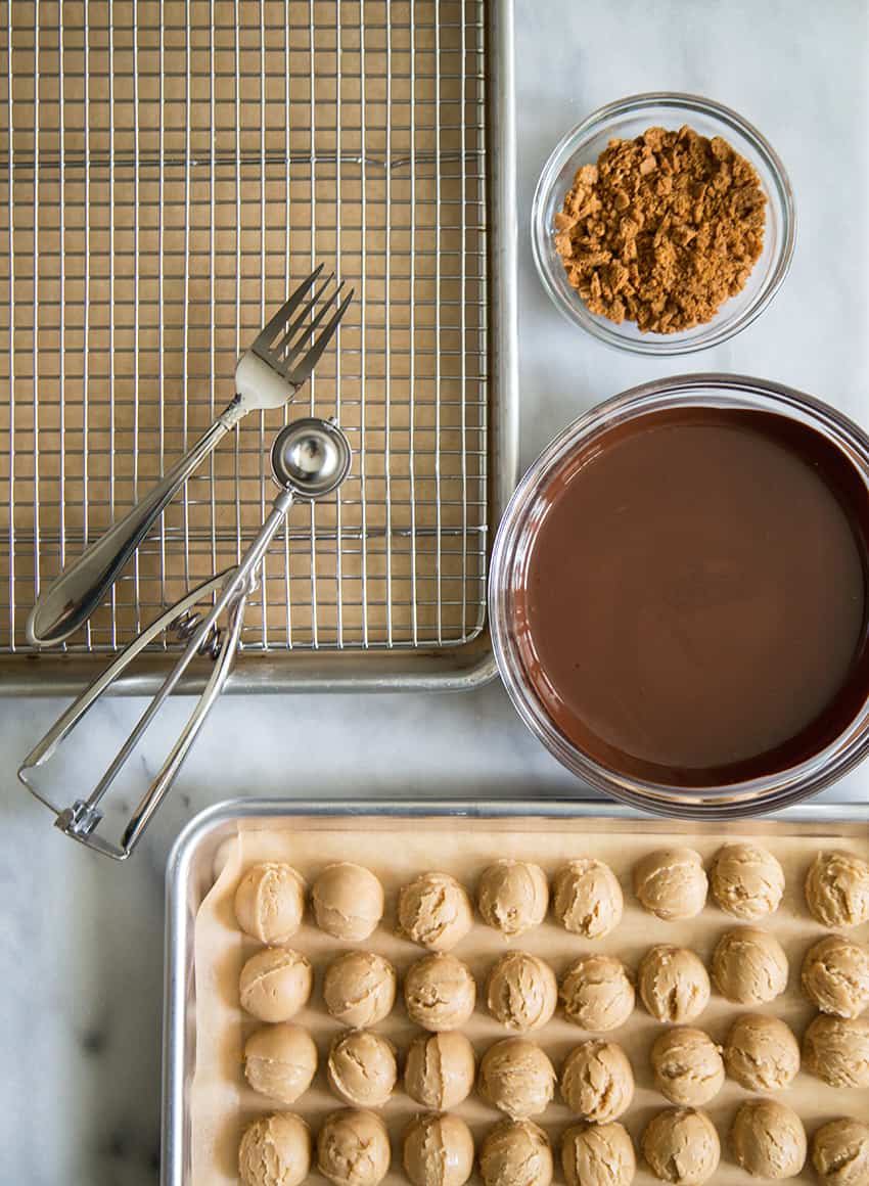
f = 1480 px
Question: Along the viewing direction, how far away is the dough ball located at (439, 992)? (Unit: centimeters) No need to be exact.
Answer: 56 centimeters

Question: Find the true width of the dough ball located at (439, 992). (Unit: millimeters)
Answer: 29 millimeters

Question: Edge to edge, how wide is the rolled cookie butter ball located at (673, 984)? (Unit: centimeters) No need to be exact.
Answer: 3 centimeters

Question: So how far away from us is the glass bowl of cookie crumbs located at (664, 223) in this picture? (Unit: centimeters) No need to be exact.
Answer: 55 centimeters

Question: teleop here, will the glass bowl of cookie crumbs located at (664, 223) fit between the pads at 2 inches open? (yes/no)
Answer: no

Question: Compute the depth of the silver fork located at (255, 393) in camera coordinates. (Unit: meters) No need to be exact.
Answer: 0.55 meters

